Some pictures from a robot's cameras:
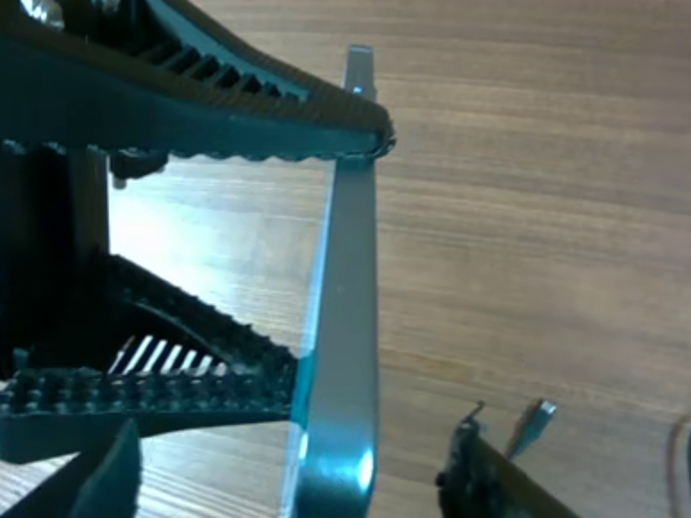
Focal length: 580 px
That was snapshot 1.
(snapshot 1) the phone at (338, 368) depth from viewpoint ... 7.1 centimeters
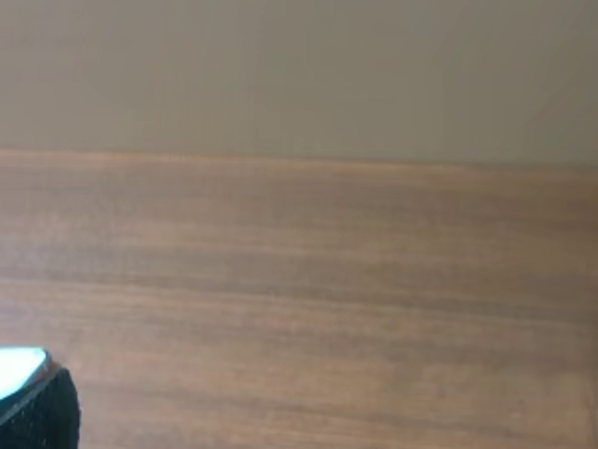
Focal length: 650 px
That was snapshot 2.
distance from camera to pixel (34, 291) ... 49.6 centimeters
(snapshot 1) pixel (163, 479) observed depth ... 45.2 centimeters
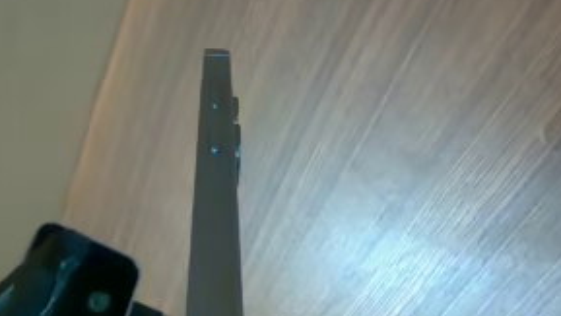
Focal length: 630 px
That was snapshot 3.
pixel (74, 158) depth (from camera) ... 71.3 centimeters
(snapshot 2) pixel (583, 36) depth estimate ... 54.4 centimeters
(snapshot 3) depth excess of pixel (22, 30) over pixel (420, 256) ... 7.5 centimeters
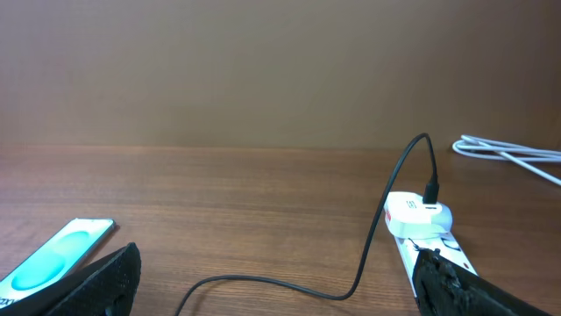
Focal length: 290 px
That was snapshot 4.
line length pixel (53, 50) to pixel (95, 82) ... 10.1 centimeters
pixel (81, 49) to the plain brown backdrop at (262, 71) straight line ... 38.5 centimeters
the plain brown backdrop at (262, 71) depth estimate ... 58.4 centimeters
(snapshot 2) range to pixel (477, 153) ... 62.4 centimeters
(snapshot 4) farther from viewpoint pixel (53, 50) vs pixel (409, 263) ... pixel (53, 50)
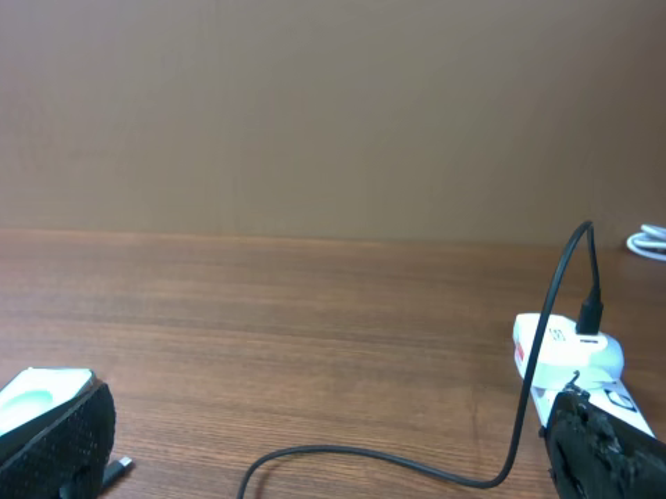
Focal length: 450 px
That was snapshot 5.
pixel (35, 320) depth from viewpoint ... 47.3 centimeters
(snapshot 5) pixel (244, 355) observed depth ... 41.7 centimeters
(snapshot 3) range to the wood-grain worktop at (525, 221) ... 42.1 centimeters
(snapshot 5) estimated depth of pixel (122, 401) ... 36.5 centimeters
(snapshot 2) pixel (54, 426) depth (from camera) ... 9.6 centimeters
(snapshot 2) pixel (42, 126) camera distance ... 73.3 centimeters
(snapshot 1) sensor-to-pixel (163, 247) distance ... 50.5 centimeters
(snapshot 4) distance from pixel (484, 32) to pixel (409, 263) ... 46.7 centimeters
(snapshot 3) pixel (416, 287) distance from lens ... 47.8 centimeters
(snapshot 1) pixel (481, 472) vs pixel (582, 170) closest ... pixel (481, 472)
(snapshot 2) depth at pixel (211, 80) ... 65.7 centimeters
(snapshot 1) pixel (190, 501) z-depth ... 44.6 centimeters
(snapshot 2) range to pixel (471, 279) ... 45.4 centimeters
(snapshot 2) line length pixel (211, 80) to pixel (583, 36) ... 36.1 centimeters
